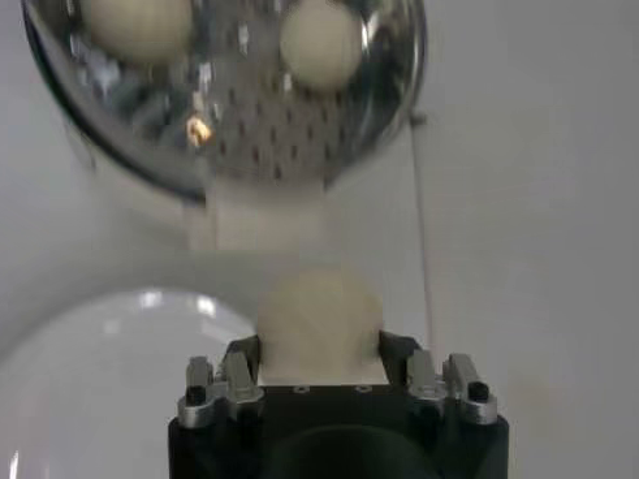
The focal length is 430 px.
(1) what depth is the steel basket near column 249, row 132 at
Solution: 35.0 cm.
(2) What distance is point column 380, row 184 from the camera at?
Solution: 58.3 cm.
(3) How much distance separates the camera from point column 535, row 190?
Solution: 46.8 cm.
